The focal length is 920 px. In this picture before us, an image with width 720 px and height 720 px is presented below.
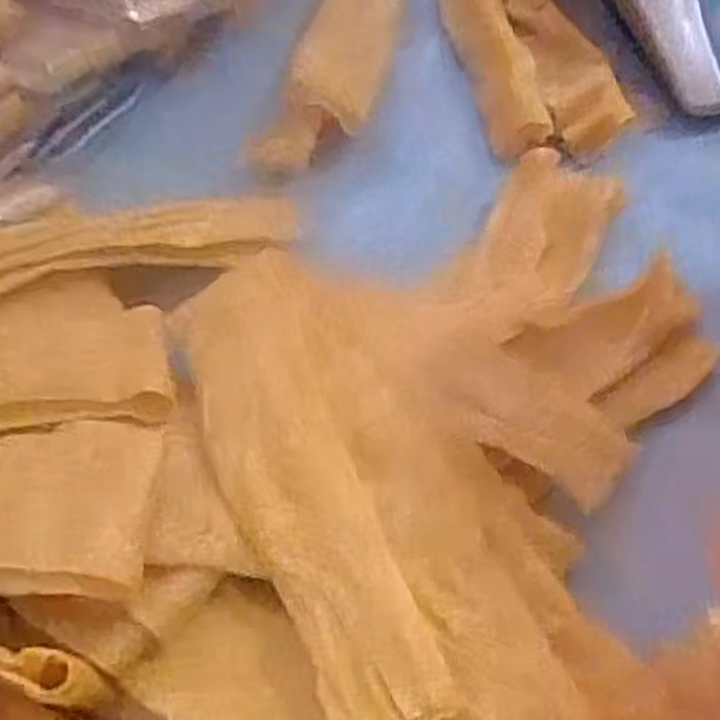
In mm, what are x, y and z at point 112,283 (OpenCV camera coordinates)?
(-160, -49, 653)

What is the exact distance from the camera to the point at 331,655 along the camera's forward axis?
1.531 ft

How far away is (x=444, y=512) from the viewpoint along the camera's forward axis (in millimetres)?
516

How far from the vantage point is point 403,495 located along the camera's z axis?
1.698 feet

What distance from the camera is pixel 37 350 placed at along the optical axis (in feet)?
2.028

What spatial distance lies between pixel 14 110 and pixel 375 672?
50.4cm

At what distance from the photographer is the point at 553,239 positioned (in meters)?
0.643

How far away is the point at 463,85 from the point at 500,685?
1.629ft

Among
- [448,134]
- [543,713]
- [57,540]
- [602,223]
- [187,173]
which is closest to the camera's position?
[543,713]

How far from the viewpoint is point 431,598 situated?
486mm

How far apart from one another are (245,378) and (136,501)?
0.302 ft

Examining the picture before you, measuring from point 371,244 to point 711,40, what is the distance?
30.6cm

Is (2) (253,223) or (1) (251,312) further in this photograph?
(2) (253,223)

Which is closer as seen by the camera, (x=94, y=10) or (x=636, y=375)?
(x=636, y=375)

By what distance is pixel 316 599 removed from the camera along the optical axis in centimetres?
48.1

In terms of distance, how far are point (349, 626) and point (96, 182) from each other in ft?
1.487

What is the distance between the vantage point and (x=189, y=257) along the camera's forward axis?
0.668 meters

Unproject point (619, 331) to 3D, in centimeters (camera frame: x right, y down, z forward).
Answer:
(17.2, -1.8, 59.1)

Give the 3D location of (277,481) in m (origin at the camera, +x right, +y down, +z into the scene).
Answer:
(-0.042, 0.067, 0.513)

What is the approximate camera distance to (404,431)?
0.540 meters

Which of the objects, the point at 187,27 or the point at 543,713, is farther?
the point at 187,27

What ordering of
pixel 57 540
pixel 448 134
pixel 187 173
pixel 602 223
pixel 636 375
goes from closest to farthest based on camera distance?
pixel 57 540, pixel 636 375, pixel 602 223, pixel 448 134, pixel 187 173

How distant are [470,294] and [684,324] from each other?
0.144m
